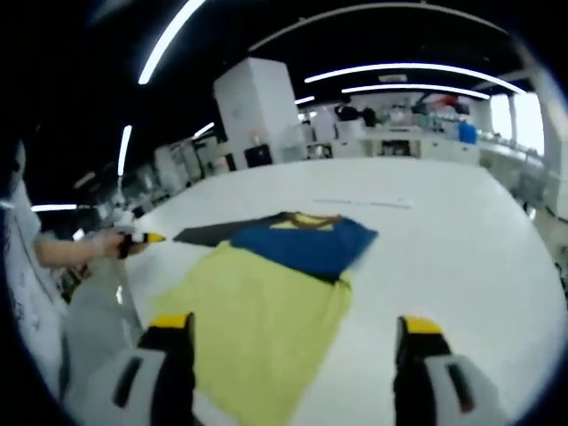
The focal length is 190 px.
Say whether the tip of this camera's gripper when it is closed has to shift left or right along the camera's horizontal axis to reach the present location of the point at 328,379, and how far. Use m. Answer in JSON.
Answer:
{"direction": "right", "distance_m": 0.028}

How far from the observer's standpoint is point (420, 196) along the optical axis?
1.470ft

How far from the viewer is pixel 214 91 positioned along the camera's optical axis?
100.29 inches

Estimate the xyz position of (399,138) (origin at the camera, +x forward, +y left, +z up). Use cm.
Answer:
(184.6, -134.0, 113.5)

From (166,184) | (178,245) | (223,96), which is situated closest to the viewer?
(178,245)

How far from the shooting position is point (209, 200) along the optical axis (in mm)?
956

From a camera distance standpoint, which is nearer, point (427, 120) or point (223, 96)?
point (223, 96)

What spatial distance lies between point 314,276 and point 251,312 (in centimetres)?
11.8

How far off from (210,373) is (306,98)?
275.66 inches

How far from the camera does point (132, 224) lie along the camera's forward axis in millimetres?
411

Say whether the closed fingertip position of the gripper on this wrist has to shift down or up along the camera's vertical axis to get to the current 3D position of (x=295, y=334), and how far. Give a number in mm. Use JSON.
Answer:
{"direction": "down", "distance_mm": 80}

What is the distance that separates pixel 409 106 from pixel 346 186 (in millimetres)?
6635

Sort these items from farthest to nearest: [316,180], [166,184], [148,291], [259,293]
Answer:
1. [166,184]
2. [316,180]
3. [148,291]
4. [259,293]

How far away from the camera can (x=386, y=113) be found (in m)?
4.537

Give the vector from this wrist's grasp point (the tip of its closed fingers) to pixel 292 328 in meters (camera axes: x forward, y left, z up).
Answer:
(0.095, 0.011, -0.076)

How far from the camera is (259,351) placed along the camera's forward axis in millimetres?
201

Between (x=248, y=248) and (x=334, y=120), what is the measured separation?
2.431 m

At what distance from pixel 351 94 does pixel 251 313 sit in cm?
725.6

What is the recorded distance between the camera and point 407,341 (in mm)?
74

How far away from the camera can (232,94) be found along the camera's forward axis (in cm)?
243.8

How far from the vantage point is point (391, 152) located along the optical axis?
13.315 ft

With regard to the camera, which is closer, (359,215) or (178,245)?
(359,215)

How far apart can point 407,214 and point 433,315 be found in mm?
281

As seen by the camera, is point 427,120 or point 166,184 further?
point 166,184

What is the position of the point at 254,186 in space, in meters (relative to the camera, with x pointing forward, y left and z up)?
(0.918, 0.195, 0.218)

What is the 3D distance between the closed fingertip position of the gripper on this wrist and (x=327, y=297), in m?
0.140

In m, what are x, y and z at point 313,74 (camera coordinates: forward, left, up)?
(3.710, -0.572, 4.212)
